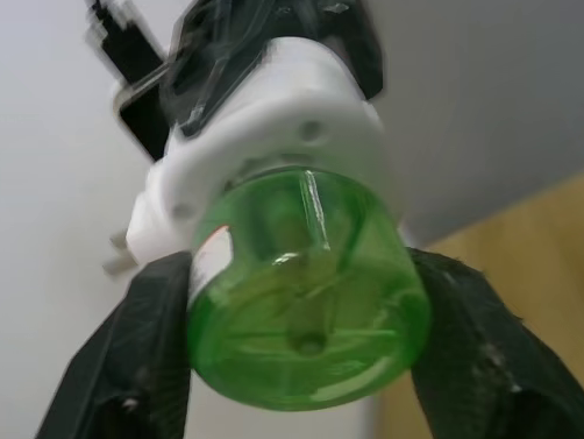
Operator: Please compute the straight-line distance between point column 343, row 199 and point column 271, row 250. (in inches) Digits only.
Robot: 0.7
Operator: Report the depth value at point column 343, row 199. (in inches) Digits only.
Robot: 3.4
Operator: Based on this photo, what's the distance between point column 257, row 307 and point column 226, row 377, in inches? Digits only.
Robot: 0.7
Operator: Determine whether point column 271, row 250 is located at a distance greater than 7 inches from the camera.
Robot: no
Operator: How far into the scene is point column 294, row 275, counting from the camera, in inches? Digits only.
Robot: 2.9
Operator: Tell me how far into the scene point column 257, row 307 sits, measured from the camera. (in inches) Digits only.
Robot: 3.0
Operator: 6 inches: is point column 420, row 290 farther than that from the camera?
Robot: no
